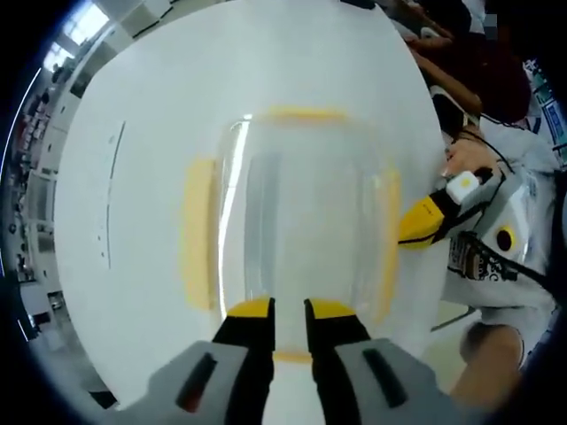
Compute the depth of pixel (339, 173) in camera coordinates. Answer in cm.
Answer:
19.9
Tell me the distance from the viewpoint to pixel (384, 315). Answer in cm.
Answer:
18.7
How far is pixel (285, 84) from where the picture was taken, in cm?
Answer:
21.0
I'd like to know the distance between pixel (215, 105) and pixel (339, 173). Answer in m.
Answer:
0.190
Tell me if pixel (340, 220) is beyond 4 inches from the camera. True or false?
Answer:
True.
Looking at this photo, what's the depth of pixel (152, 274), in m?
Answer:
0.210
